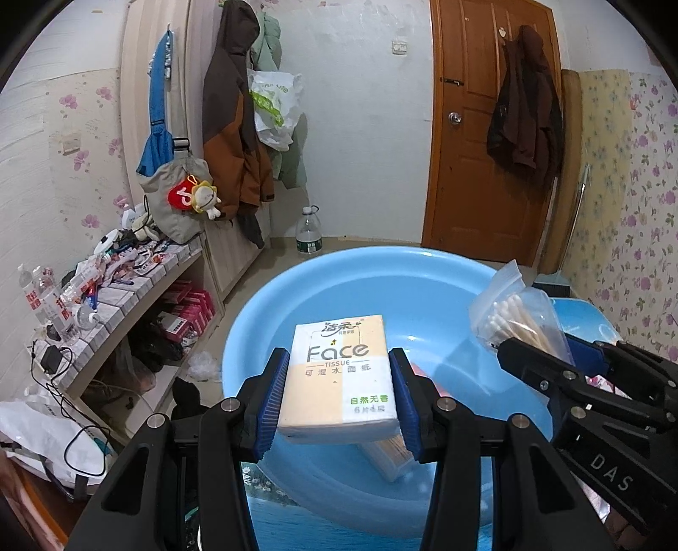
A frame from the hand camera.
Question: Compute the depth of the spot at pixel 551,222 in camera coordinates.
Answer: 1200 mm

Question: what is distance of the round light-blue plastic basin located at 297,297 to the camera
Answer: 213 mm

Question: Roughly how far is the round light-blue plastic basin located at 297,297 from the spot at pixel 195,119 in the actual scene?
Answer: 839 mm

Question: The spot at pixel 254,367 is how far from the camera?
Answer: 145 mm

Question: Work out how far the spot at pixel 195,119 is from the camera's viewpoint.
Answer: 642 mm

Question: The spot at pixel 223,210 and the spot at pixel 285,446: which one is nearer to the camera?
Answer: The spot at pixel 285,446

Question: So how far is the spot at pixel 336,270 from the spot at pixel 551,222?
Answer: 1698 mm

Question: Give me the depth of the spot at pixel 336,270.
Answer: 239 mm

